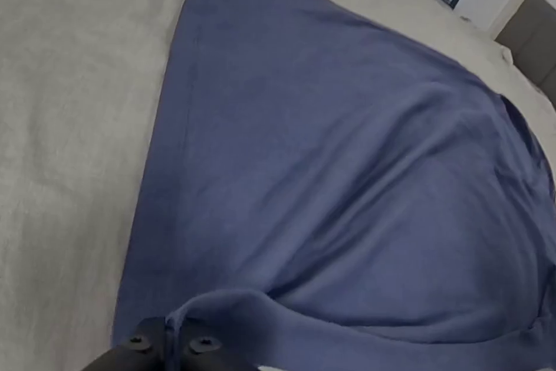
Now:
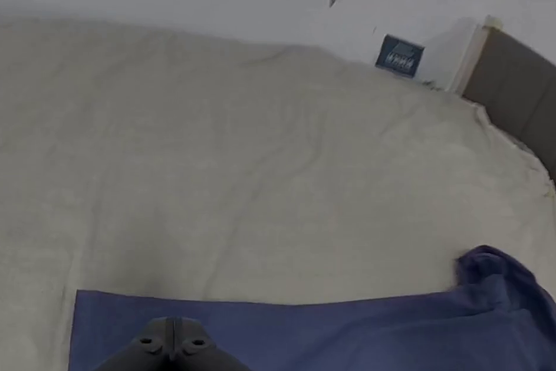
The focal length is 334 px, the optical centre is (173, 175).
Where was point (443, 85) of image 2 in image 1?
[479, 25]
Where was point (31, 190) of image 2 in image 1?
out of view
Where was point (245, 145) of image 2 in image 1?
out of view
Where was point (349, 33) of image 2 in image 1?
out of view
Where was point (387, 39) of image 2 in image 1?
out of view
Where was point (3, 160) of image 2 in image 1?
out of view
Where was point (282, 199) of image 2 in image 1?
out of view
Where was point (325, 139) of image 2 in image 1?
out of view
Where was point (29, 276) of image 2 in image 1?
out of view
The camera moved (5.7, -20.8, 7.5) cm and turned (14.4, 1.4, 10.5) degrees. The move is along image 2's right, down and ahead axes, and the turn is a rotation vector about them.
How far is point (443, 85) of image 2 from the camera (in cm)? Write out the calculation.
Same point in image 1: (479, 25)
Lens distortion: too large to triangulate
Depth by eye ≈ 95.8 cm
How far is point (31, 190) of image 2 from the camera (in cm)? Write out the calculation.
Same point in image 1: out of view, so can't triangulate
Depth by eye ≈ 33.8 cm
